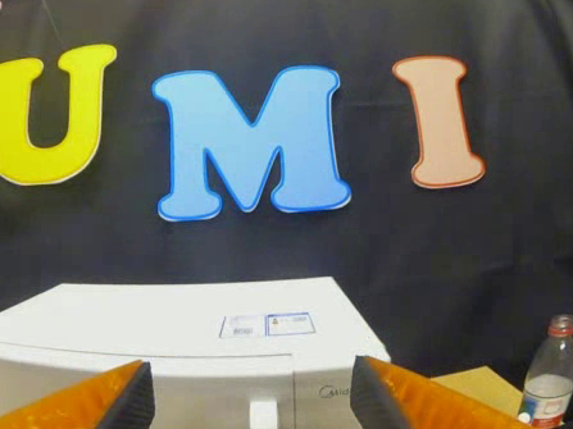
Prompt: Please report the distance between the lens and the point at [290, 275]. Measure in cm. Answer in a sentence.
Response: Seen from the camera, the point at [290, 275] lies at a depth of 72.5 centimetres.

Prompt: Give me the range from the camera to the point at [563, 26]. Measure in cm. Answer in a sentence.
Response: The estimated depth of the point at [563, 26] from the camera is 64.5 centimetres.

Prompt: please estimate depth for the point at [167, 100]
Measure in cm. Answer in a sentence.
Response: Seen from the camera, the point at [167, 100] lies at a depth of 72.2 centimetres.

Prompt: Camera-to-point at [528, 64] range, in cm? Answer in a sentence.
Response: The point at [528, 64] lies at roughly 72.4 centimetres from the camera.

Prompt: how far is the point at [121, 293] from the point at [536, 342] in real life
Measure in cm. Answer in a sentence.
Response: The estimated distance from the point at [121, 293] to the point at [536, 342] is 77.0 centimetres.

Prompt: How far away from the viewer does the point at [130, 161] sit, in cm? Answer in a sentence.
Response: The distance between the lens and the point at [130, 161] is 71.6 centimetres.

